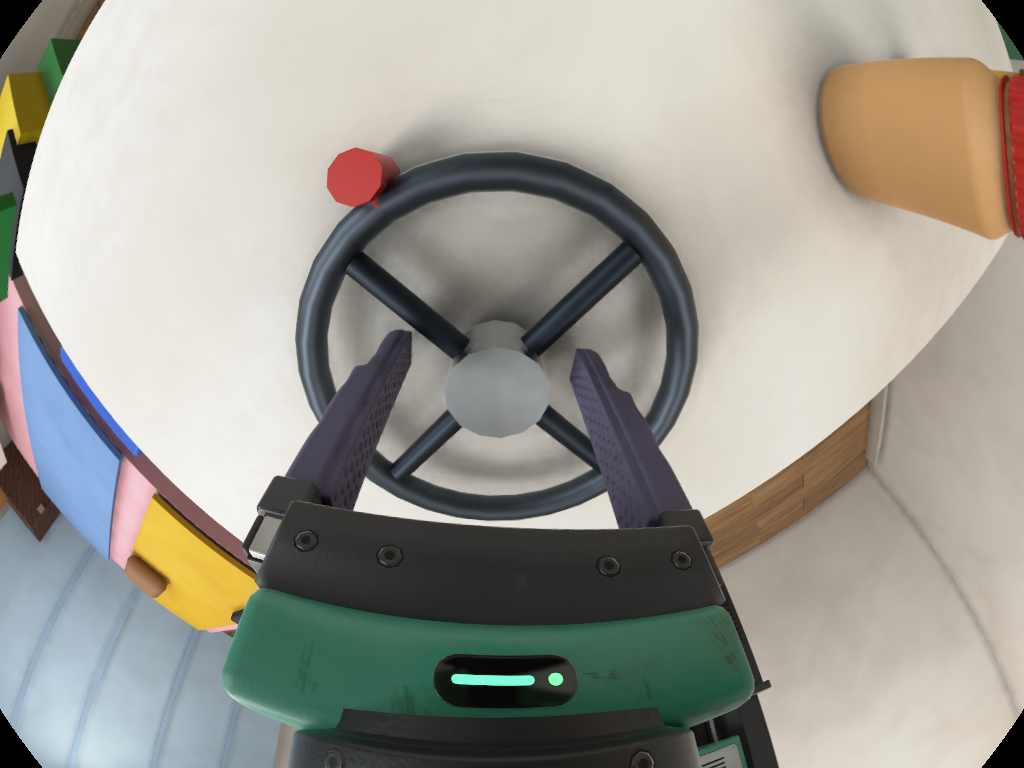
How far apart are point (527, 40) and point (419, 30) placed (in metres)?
0.05

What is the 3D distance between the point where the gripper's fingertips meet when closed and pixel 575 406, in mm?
61

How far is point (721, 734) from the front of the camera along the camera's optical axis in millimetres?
321

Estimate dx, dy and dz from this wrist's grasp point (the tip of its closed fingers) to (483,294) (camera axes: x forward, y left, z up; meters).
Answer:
(0.000, 0.005, 0.029)

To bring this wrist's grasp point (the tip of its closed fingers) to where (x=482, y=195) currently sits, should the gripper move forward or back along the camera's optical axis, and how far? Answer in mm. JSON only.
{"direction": "back", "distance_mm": 23}

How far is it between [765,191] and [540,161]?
127mm

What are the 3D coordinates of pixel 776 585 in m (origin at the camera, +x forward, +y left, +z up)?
(1.419, -1.450, -1.105)

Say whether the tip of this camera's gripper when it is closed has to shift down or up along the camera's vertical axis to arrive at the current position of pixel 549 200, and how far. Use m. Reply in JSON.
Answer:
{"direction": "up", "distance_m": 0.067}

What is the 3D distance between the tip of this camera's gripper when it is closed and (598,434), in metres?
0.07

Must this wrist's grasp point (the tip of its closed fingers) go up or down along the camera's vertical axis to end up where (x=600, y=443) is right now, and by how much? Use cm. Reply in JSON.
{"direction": "down", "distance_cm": 3.4}

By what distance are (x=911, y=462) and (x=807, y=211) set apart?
2.02 meters

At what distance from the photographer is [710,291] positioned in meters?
0.17

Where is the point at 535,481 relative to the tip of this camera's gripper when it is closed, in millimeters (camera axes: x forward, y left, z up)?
(62, -24, -76)

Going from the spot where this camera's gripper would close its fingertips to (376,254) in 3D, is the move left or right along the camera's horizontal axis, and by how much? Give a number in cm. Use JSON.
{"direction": "left", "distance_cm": 5.4}

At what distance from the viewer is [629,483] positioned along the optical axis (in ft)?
0.31

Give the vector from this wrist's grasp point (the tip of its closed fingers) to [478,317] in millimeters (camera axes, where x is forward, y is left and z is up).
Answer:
(6, 7, 19)

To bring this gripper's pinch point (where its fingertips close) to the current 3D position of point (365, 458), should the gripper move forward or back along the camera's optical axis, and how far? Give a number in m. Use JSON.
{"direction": "back", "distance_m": 0.068}

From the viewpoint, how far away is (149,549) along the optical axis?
0.79 m

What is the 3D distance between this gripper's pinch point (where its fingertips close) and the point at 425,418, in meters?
0.06

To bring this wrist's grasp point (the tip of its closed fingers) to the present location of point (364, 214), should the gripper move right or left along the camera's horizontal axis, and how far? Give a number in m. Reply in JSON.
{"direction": "left", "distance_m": 0.046}
